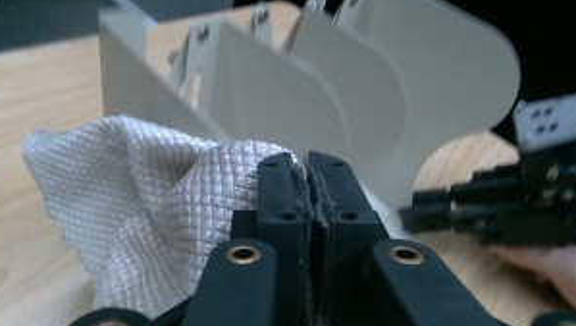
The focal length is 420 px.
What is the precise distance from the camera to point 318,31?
0.919 ft

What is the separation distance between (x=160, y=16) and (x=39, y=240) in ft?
5.64

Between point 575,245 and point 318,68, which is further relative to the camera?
point 575,245

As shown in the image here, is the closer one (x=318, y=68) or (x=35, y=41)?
(x=318, y=68)

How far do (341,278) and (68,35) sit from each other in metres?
1.73

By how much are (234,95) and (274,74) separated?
3.4 centimetres

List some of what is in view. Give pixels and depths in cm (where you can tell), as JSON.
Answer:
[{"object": "grey expanding file rack", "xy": [351, 78], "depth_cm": 27.5}, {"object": "white waffle-weave cloth", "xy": [158, 213]}]

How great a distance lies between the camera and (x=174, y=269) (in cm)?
12.6

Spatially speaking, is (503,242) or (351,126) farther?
(503,242)

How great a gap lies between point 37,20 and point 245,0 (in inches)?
31.69

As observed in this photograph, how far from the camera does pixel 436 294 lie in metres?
0.06

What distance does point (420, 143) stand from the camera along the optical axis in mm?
338

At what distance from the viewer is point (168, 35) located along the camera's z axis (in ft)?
1.64

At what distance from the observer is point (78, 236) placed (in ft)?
0.57

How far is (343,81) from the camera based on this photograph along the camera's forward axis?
0.28m

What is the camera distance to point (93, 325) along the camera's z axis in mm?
56

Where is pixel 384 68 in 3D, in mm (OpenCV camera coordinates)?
(59, -58, 262)

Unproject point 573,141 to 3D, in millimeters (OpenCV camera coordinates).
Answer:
(188, -14, 290)
